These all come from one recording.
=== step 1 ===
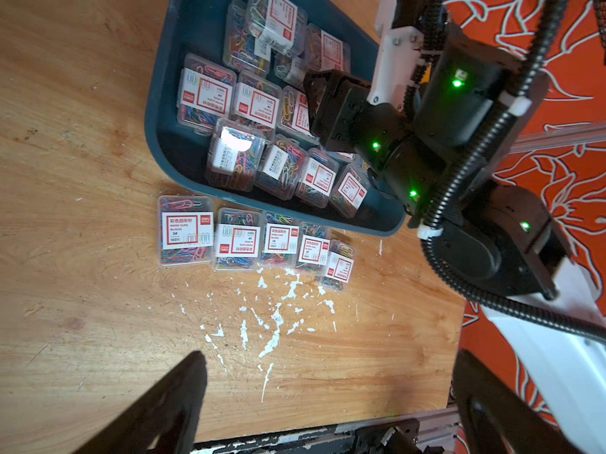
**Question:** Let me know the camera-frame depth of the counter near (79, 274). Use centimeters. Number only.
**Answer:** 26.8

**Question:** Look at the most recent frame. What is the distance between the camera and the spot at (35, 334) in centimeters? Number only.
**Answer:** 25.5

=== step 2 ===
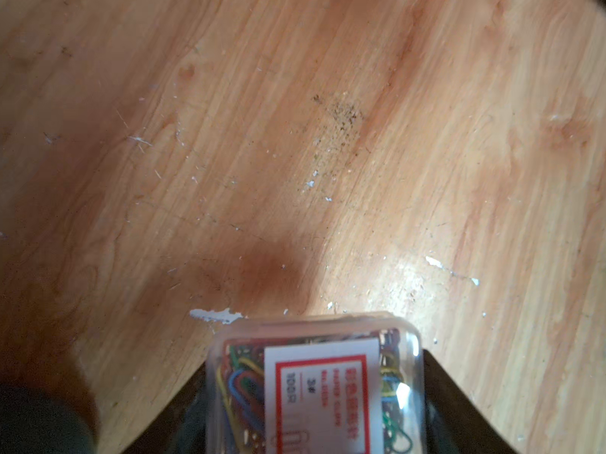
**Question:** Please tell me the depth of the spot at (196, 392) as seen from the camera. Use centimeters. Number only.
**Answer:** 6.6

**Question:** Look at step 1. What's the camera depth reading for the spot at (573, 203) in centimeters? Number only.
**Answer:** 59.7

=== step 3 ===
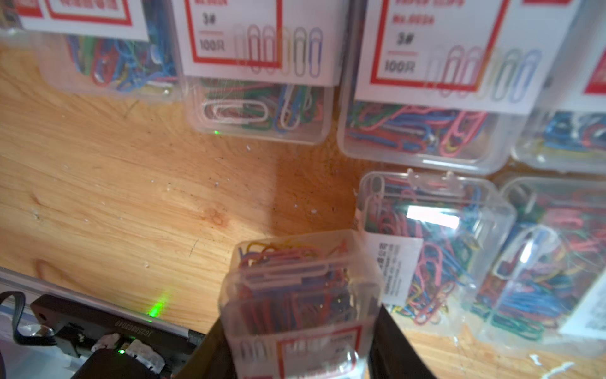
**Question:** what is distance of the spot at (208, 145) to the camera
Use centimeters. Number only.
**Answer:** 10.5

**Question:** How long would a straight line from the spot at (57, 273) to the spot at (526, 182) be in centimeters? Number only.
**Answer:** 31.2

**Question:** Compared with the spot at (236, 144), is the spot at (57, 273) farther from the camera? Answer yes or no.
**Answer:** Yes.

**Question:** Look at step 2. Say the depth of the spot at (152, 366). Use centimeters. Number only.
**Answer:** 14.6

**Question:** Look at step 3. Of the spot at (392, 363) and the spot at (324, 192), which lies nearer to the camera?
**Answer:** spot at (392, 363)

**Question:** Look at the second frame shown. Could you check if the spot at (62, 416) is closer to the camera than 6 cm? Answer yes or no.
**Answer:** No.

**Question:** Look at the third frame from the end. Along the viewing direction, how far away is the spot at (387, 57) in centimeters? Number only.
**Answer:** 18.9

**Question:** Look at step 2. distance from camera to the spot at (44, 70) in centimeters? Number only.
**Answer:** 14.7

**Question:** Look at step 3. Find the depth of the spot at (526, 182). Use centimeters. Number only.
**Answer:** 7.4

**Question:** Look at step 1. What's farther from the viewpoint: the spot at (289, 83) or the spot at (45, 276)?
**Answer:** spot at (289, 83)

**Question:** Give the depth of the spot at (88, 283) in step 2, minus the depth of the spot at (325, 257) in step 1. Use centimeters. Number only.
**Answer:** -23.7

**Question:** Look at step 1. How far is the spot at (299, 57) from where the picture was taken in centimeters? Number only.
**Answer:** 33.5

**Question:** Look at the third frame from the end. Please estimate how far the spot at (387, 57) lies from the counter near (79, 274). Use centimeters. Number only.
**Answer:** 33.2

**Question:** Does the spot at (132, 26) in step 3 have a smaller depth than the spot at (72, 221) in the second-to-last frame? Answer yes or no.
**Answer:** Yes.

